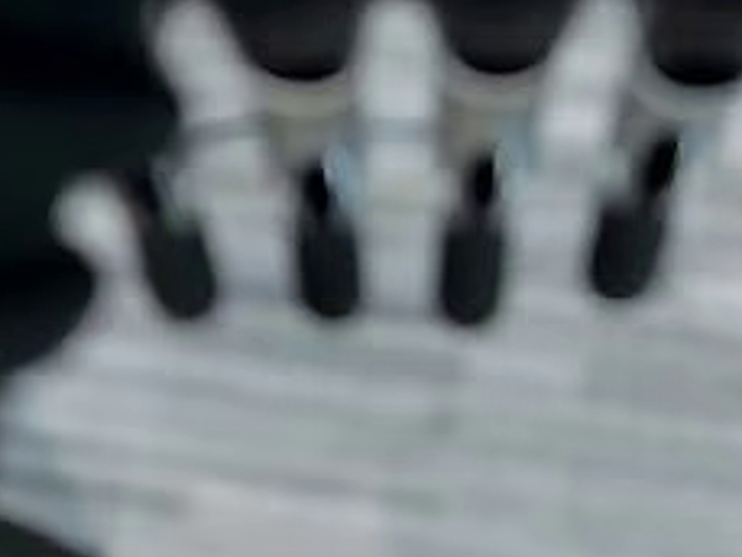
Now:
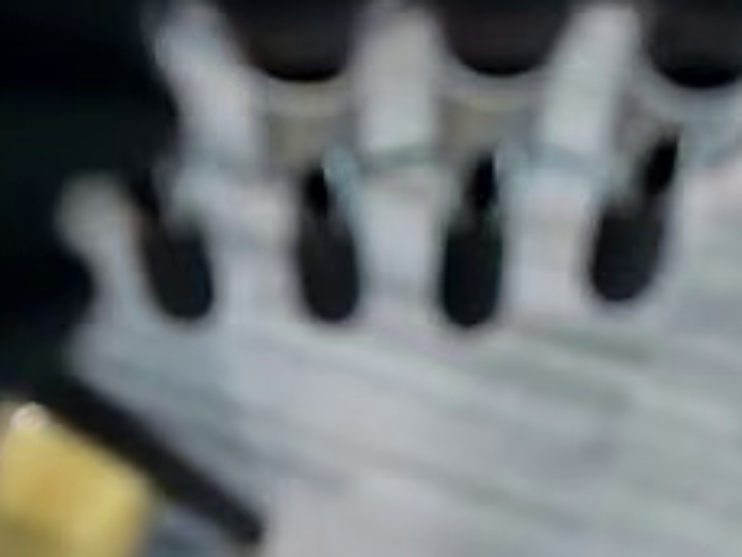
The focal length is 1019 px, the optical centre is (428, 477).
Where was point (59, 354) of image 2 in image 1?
on the gripper
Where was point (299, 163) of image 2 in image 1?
on the gripper
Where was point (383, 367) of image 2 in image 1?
[201, 374]
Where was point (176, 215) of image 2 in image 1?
on the gripper
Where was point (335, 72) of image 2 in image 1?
on the gripper
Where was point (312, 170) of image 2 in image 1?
on the gripper
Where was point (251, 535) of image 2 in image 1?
out of view
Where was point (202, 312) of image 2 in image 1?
on the gripper
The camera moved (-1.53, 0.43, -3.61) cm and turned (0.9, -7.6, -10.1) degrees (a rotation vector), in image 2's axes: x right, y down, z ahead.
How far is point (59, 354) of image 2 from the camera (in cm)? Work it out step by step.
Match in image 1: it moves with the camera, so can't triangulate
Depth by eye ≈ 7.8 cm
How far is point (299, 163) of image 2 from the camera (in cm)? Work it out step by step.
Match in image 1: it moves with the camera, so can't triangulate
Depth by eye ≈ 14.8 cm
